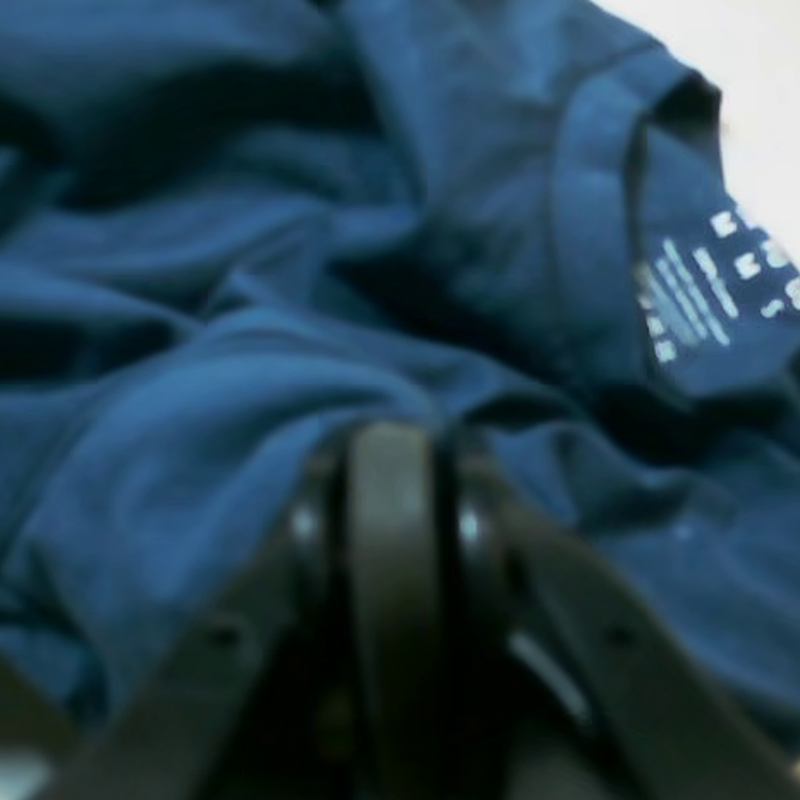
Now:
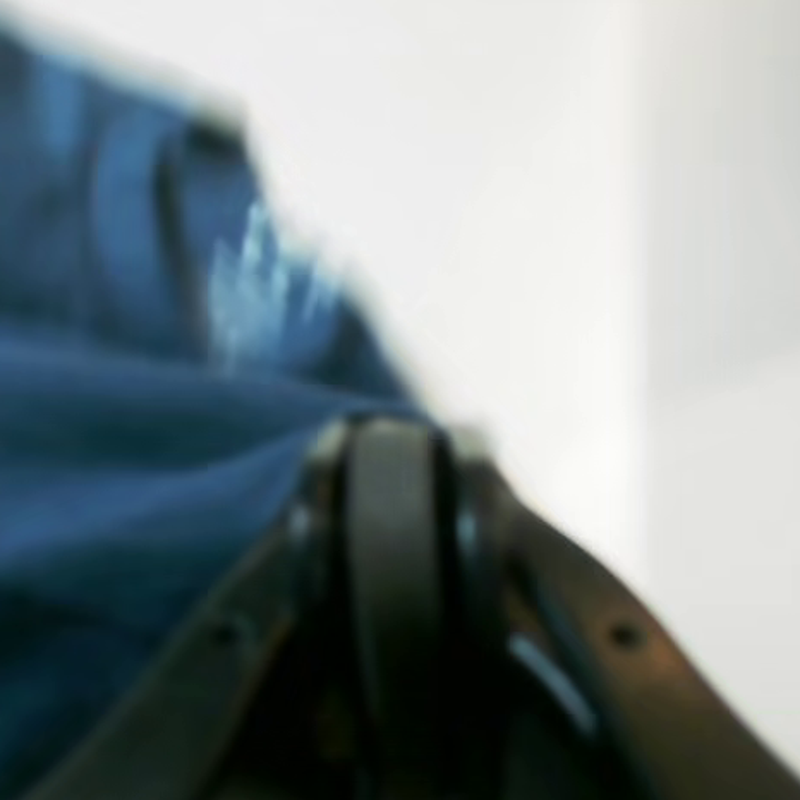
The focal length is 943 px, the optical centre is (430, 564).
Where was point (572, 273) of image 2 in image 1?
out of view
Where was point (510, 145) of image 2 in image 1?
out of view
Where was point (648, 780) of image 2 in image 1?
on the gripper
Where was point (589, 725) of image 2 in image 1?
on the gripper
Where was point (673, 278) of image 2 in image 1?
out of view
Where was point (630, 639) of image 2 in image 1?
on the gripper
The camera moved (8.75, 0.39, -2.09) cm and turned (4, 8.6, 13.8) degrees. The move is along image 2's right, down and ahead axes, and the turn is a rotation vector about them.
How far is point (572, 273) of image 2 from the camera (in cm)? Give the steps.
In image 1: out of view, so can't triangulate
Depth by eye ≈ 34.4 cm
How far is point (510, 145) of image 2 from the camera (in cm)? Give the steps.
In image 1: out of view, so can't triangulate
Depth by eye ≈ 35.6 cm
